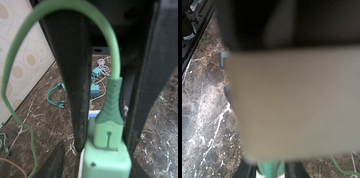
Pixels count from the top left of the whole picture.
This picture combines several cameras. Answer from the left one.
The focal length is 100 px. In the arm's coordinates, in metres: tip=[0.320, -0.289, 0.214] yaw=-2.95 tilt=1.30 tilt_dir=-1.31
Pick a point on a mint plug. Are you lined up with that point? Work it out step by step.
Mint plug: pixel (107, 163)
Where the gripper would land if lowered vertically: (90, 145)
Error right in the picture: about 0.017 m
Error up in the picture: about -0.022 m
Picture right, in the arm's axes = (cos(yaw), sin(yaw)) = (cos(-2.95), sin(-2.95)) = (-0.982, -0.190)
Picture up, in the arm's axes = (-sin(yaw), cos(yaw)) = (0.190, -0.982)
Move = error right * picture right + error up * picture up = 0.017 * (-0.982, -0.190) + (-0.022) * (0.190, -0.982) = (-0.021, 0.018) m
Target = tip + move = (0.320, -0.289) + (-0.021, 0.018) = (0.299, -0.271) m
Length of the move = sqrt((-0.021)^2 + 0.018^2) = 0.028 m
Lined up (within 0.02 m)? 0.028 >= 0.02, so no
